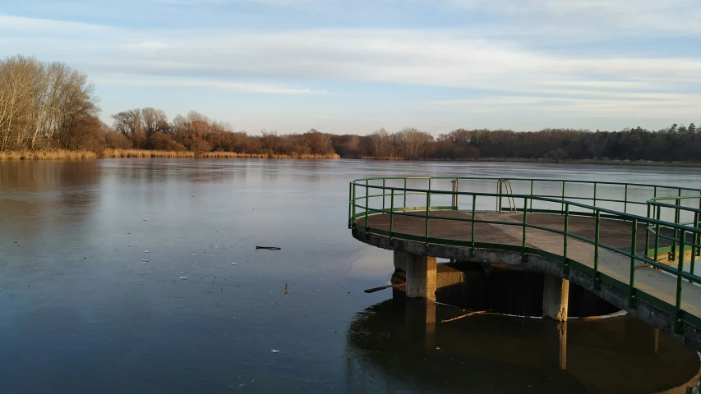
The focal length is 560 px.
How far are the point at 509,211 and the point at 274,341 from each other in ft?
28.2

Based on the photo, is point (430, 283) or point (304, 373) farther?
point (430, 283)

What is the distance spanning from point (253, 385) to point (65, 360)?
235 cm

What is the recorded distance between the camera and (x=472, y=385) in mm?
6422

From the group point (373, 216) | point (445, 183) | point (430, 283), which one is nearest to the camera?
point (430, 283)

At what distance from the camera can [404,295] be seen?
1026cm

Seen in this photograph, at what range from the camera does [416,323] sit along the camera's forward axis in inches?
342

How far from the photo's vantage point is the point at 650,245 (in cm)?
896

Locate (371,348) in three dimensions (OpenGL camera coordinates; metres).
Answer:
(0.28, -2.04, -7.56)

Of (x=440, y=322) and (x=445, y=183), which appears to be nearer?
(x=440, y=322)

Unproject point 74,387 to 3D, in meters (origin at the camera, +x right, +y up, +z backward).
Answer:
(-2.94, -2.04, -5.98)

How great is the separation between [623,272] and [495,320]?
257 centimetres

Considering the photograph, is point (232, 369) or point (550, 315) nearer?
point (232, 369)

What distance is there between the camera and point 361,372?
6727mm

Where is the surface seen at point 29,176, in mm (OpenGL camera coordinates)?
(-19246, 1209, -33719)

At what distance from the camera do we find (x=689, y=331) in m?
5.34

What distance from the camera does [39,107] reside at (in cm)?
6247

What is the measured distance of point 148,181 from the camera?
33.2 meters

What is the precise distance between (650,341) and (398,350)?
3.81 metres

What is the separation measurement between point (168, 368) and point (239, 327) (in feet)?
5.10

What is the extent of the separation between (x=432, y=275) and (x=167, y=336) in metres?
4.68

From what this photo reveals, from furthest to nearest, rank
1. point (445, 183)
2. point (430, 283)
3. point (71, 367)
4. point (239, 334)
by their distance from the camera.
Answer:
1. point (445, 183)
2. point (430, 283)
3. point (239, 334)
4. point (71, 367)

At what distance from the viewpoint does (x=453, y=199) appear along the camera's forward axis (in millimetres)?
14633
